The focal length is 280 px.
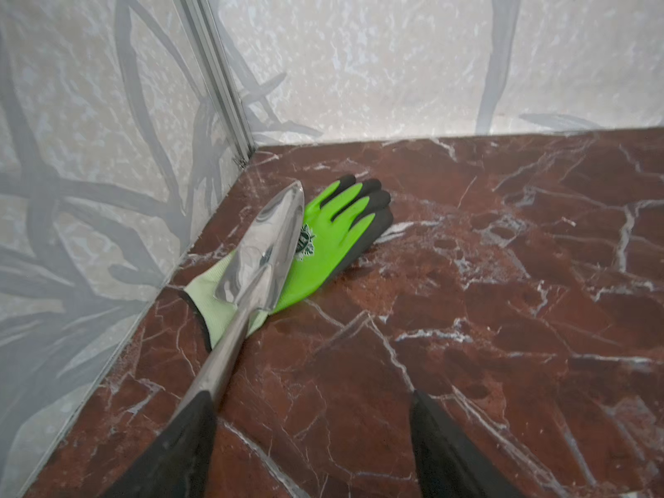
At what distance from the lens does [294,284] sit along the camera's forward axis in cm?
26.1

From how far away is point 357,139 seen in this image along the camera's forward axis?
0.47 m

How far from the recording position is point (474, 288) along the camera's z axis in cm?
24.8

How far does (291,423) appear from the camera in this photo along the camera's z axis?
0.642 feet

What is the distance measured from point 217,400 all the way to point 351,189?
9.04 inches

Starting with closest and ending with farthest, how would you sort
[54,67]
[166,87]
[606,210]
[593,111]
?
[54,67] < [606,210] < [166,87] < [593,111]

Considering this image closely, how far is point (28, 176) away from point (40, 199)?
20 millimetres

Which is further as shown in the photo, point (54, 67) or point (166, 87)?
point (166, 87)

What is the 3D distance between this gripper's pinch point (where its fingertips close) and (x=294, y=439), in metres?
0.12

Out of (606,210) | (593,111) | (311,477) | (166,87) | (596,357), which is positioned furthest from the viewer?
(593,111)

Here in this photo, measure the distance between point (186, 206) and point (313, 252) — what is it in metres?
0.24

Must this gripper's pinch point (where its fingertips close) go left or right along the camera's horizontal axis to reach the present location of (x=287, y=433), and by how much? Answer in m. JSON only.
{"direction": "left", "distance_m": 0.023}

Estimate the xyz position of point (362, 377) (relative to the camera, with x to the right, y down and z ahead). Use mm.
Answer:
(22, 90, 211)

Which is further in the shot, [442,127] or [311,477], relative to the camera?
[442,127]

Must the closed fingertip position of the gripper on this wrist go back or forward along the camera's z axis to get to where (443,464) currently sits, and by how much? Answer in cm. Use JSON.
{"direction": "back", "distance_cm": 2.1}

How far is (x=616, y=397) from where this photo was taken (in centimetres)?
18.7

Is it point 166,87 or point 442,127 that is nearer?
point 166,87

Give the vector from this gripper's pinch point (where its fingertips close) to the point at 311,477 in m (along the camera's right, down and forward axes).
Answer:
(-0.005, 0.084, 0.081)

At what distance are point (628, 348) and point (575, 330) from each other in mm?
27

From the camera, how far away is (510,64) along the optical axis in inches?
14.59

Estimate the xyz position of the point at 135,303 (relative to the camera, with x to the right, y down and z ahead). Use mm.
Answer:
(-245, 63, 329)

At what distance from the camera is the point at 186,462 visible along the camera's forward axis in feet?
0.24

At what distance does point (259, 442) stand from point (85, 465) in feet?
0.44

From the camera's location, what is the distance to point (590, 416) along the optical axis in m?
0.18

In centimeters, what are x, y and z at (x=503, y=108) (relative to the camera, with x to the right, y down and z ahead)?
(23.5, -18.1, 40.5)

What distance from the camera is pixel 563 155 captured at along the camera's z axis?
1.128 ft

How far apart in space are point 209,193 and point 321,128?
213 millimetres
